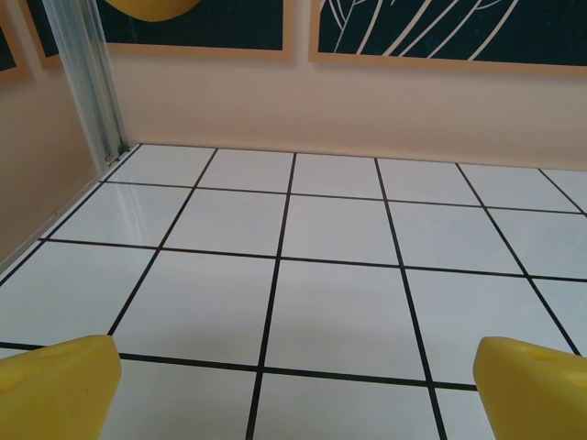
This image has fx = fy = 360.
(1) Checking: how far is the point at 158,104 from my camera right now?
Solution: It's about 0.477 m away.
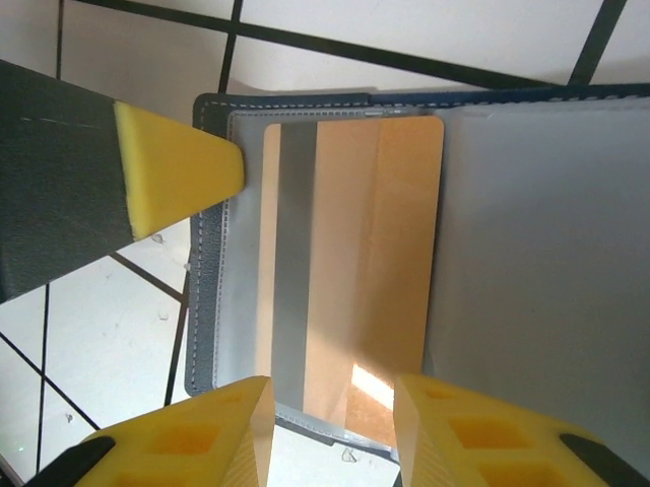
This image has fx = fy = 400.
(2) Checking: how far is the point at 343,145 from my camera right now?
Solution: It's about 0.109 m away.
